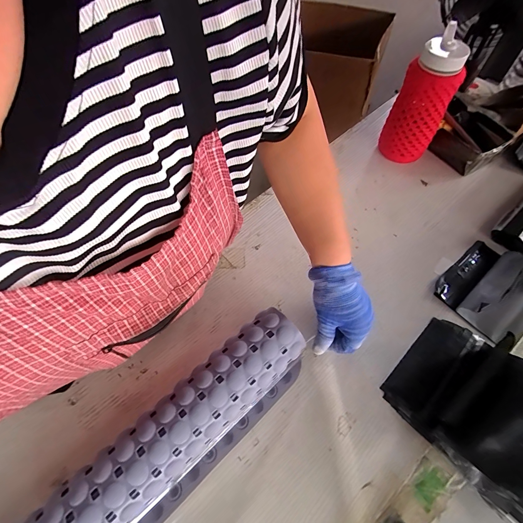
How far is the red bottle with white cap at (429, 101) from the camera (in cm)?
56.9
